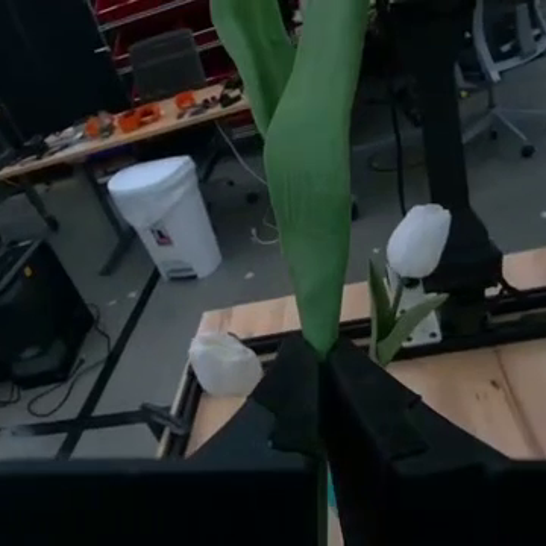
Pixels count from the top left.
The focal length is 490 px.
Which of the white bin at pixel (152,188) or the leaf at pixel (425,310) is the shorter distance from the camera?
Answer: The leaf
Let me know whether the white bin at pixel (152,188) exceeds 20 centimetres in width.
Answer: Yes
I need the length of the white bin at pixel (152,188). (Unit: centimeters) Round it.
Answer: 63 centimetres
